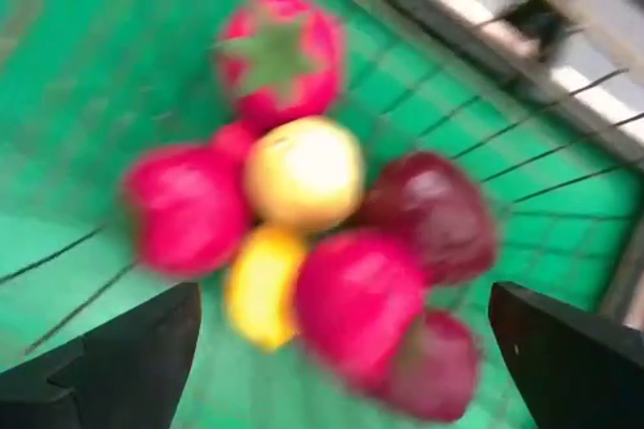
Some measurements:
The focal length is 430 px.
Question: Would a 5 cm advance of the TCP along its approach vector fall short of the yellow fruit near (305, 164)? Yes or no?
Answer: yes

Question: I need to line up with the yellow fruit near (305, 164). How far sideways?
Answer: To be in line with the yellow fruit near (305, 164), the fingertips should slide 0.016 m left.

